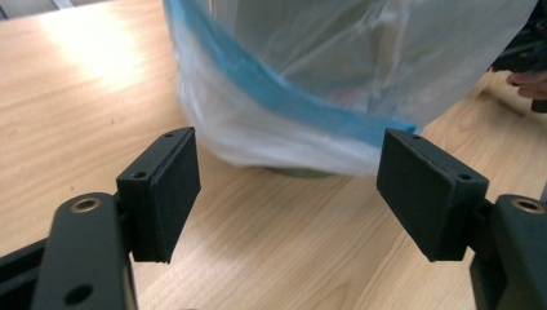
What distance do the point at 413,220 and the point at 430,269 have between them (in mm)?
191

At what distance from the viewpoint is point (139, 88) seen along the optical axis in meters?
0.320

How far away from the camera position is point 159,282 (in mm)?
203

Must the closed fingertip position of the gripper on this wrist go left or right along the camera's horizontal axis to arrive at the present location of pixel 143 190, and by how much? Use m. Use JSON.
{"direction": "left", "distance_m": 0.038}

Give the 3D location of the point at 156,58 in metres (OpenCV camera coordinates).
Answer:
(-0.149, -0.123, 0.357)

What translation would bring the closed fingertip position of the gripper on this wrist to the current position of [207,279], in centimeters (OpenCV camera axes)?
(-5.4, 9.8, 10.1)

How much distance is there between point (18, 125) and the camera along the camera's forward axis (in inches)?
10.44

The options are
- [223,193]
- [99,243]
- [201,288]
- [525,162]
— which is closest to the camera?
[99,243]

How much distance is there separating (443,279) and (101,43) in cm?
46.1

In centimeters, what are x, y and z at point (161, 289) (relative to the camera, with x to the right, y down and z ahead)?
(-8.0, 9.7, 20.0)

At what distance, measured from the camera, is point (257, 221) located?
0.243 m

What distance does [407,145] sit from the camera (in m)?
0.093

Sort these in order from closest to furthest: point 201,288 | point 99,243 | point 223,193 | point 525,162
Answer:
point 99,243, point 201,288, point 223,193, point 525,162

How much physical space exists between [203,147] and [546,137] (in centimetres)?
44.8

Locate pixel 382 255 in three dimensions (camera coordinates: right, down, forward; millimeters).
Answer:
(94, 86, 241)

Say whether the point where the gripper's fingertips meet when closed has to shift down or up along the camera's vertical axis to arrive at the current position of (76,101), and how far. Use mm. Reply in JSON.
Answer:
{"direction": "up", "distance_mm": 52}

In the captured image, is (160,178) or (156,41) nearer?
(160,178)

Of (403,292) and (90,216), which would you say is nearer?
(90,216)

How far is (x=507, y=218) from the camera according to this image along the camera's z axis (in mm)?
64

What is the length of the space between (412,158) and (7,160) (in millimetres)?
316

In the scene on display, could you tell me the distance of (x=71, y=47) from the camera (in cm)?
34.6

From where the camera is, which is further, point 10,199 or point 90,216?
point 10,199

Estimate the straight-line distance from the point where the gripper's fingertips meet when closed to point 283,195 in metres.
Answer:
0.161

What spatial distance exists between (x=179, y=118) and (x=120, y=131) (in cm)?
5.9

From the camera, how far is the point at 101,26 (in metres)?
0.383

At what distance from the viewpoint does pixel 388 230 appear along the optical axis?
0.841 feet

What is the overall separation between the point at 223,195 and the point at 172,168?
175 millimetres
